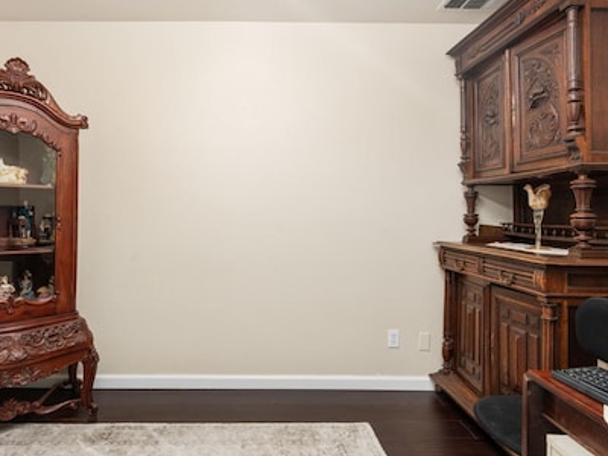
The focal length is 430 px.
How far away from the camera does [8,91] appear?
85.3 inches

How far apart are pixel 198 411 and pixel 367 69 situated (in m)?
2.55

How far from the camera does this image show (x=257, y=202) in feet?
9.91

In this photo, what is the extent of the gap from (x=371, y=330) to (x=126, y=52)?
2.61 metres

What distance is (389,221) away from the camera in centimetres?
312

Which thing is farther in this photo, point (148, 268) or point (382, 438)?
point (148, 268)

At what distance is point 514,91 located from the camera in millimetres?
2485

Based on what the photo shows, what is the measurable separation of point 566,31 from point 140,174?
99.8 inches

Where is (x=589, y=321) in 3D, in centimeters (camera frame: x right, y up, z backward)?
(107, -36, -174)

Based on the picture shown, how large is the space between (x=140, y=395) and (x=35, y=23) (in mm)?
2688

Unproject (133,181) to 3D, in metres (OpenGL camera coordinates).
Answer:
(-1.22, 0.33, -2.92)

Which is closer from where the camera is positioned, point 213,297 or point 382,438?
point 382,438

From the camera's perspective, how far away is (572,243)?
8.43 feet

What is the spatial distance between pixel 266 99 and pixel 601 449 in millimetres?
2554

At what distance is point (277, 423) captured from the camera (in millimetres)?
2482

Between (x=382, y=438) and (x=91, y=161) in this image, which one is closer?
(x=382, y=438)

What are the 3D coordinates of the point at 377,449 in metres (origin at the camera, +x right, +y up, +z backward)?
(0.37, -1.15, -2.26)

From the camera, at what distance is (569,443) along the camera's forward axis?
1319 millimetres

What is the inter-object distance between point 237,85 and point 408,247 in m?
1.65

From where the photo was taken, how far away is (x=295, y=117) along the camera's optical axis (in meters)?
3.04

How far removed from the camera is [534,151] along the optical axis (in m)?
2.35
